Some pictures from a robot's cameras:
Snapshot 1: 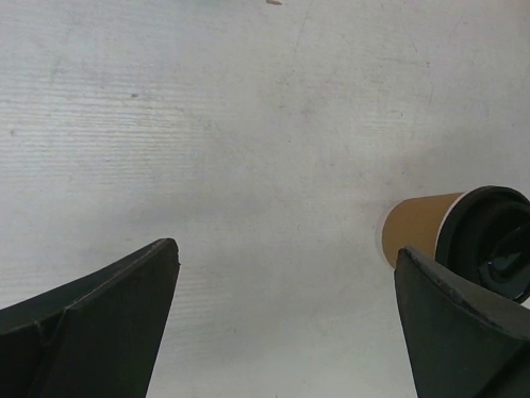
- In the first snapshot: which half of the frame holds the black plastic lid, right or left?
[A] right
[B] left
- A
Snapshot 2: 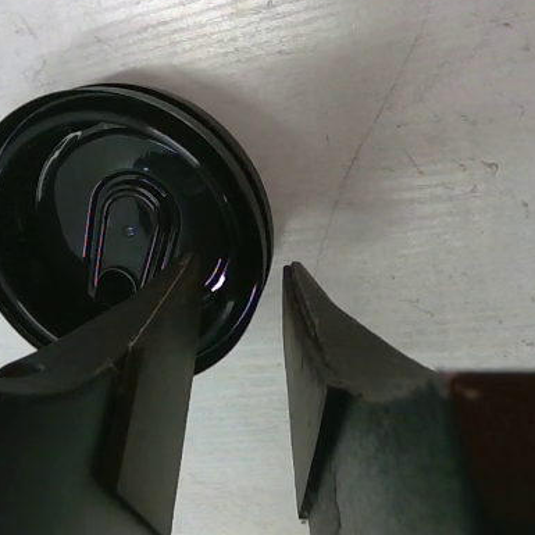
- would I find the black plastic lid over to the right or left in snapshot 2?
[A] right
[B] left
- B
